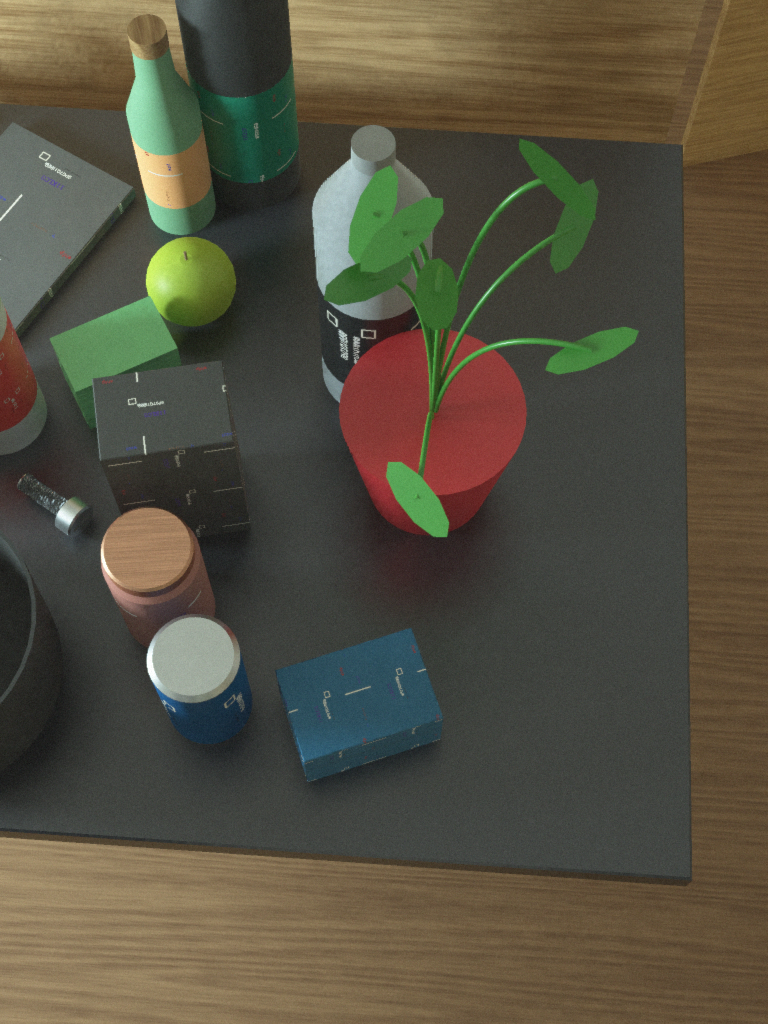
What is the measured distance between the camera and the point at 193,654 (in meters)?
1.05

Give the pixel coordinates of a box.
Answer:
(173, 445)

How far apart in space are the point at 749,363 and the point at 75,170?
1073 mm

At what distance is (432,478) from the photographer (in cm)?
110.0

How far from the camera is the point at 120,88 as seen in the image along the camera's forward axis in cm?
154.1

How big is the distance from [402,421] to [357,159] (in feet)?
0.69

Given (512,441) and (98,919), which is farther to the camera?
(98,919)

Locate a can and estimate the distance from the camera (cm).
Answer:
(200, 678), 104.3 cm

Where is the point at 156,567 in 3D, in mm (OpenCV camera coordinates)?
(-163, 40, 1061)

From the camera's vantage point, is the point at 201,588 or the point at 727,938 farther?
the point at 727,938

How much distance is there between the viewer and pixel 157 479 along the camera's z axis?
1.11 metres

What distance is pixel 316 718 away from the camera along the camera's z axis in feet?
3.58

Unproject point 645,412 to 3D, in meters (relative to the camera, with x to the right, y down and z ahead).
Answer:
(0.223, -0.085, 1.266)

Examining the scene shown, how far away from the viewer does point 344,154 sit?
1.37 m

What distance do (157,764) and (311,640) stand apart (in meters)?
0.15

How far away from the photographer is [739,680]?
6.183ft

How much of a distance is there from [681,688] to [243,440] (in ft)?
1.36

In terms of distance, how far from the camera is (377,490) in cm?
114.0

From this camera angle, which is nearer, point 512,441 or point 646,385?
point 512,441
